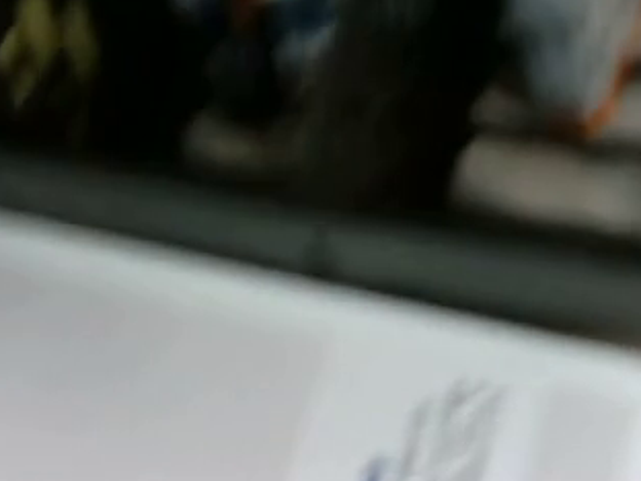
Q: Depth check: which is nearer the camera, the point at x=629, y=338 or the point at x=229, y=153?
(A) the point at x=229, y=153
(B) the point at x=629, y=338
A: B
Q: Depth check: which is nearer the camera, the point at x=212, y=274 or the point at x=227, y=146?
(A) the point at x=212, y=274
(B) the point at x=227, y=146
A: A
Q: Depth check: which is nearer the camera, the point at x=360, y=202 or the point at x=35, y=453?
(A) the point at x=35, y=453
(B) the point at x=360, y=202
A: B
Q: distance from camera to the point at x=364, y=124?
(A) 0.26 metres
(B) 0.60 metres
(C) 0.90 metres
(D) 0.40 metres
A: A
